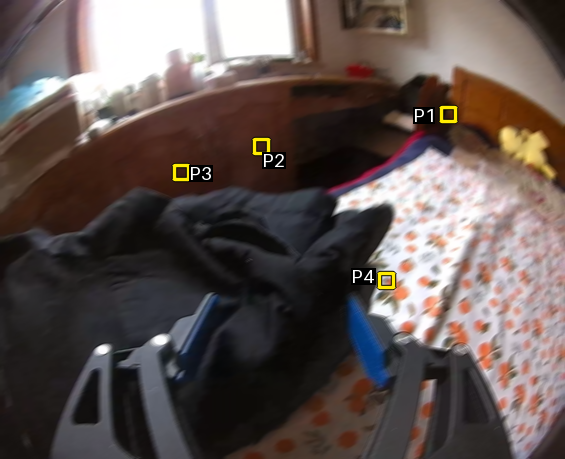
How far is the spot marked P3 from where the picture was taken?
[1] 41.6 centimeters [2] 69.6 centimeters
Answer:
[2]
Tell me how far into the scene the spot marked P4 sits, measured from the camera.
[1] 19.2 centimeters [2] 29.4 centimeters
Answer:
[2]
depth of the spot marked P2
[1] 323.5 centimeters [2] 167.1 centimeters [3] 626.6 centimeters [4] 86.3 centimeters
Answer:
[4]
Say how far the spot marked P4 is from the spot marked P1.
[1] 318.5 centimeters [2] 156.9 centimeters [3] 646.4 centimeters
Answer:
[2]
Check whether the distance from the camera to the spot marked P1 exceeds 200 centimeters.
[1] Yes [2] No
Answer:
[2]
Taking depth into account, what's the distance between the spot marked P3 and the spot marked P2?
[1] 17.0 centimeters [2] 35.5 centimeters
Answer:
[2]
